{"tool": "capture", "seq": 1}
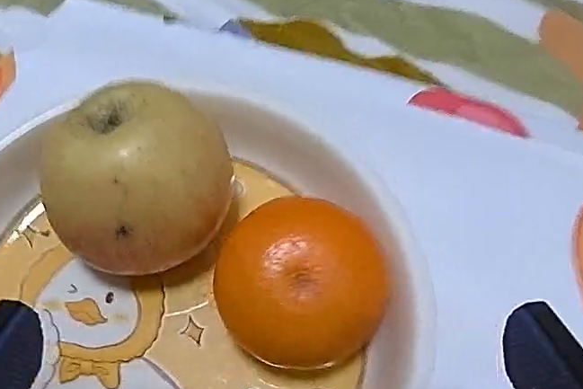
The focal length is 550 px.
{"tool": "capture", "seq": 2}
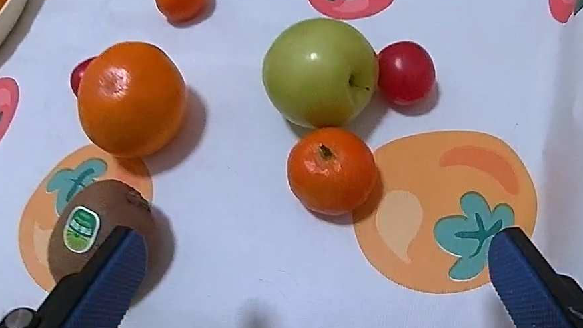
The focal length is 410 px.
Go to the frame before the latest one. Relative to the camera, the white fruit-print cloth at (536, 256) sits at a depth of 217 mm.
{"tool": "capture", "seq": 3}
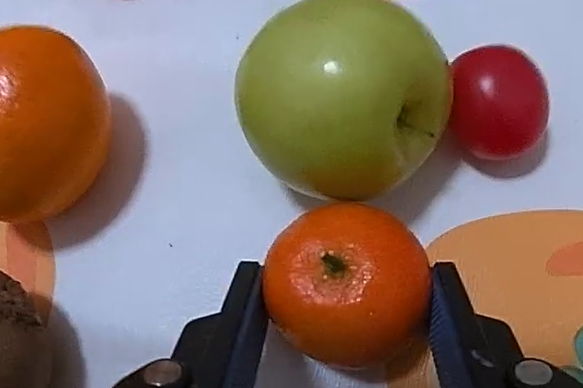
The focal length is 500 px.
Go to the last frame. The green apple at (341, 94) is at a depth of 108 mm.
